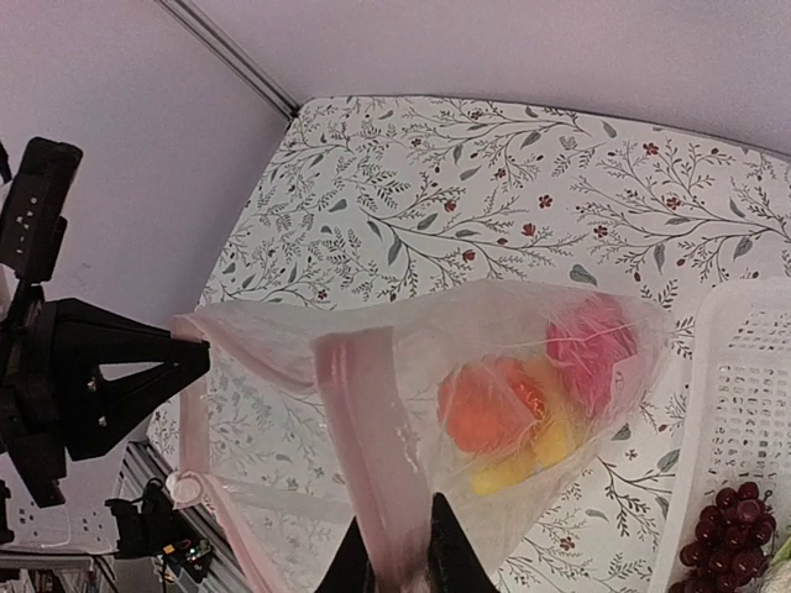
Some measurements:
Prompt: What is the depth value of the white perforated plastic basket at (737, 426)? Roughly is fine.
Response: About 0.28 meters

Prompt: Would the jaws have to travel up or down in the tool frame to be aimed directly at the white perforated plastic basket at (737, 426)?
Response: Down

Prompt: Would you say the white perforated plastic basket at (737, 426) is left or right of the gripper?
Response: Right

